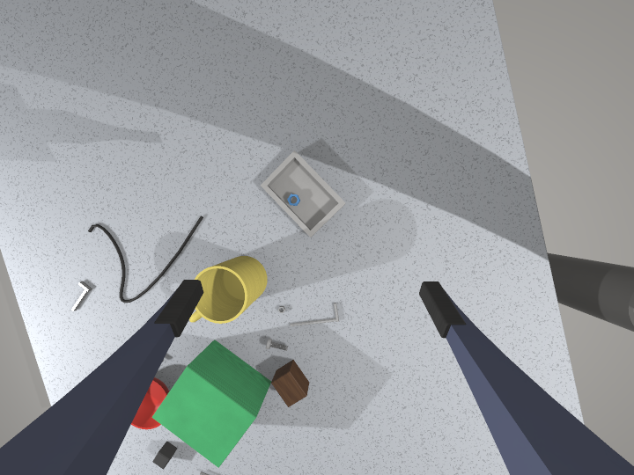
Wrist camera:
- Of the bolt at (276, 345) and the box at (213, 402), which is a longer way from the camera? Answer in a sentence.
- Out of the bolt at (276, 345) and the box at (213, 402), the one further from the camera is the bolt.
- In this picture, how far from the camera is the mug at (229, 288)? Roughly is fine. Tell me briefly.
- The camera depth at the mug at (229, 288) is 40 centimetres.
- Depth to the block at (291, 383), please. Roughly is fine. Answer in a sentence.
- Looking through the camera, the block at (291, 383) is about 37 centimetres away.
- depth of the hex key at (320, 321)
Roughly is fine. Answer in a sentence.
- The distance between the camera and the hex key at (320, 321) comes out to 39 centimetres.
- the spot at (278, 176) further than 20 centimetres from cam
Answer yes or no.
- yes
